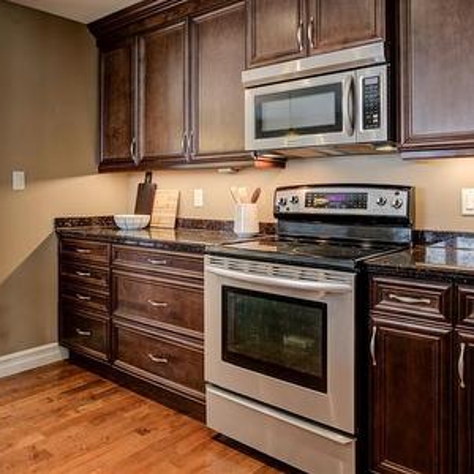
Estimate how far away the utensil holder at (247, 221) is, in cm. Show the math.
Opposite edges: (246, 203), (246, 236)
True span ≈ 20.3 cm
Apparent span = 236 − 203 = 33 px
Focal length ≈ 470 px
Depth = focal length × true span ÷ apparent span = 470 × 20.3 ÷ 33 = 289.1 cm
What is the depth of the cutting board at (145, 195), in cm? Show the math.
Opposite edges: (149, 171), (142, 214)
True span ≈ 34.4 cm
Apparent span = √((149 − 142)² + (214 − 171)²) = 44 px
Depth = focal length × true span ÷ apparent span = 470 × 34.4 ÷ 44 = 367.5 cm
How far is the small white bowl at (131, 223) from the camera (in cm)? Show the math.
Opposite edges: (114, 221), (150, 220)
True span ≈ 26.4 cm
Apparent span = √((150 − 114)² + (221 − 220)²) = 36 px
Depth = focal length × true span ÷ apparent span = 470 × 26.4 ÷ 36 = 344.7 cm
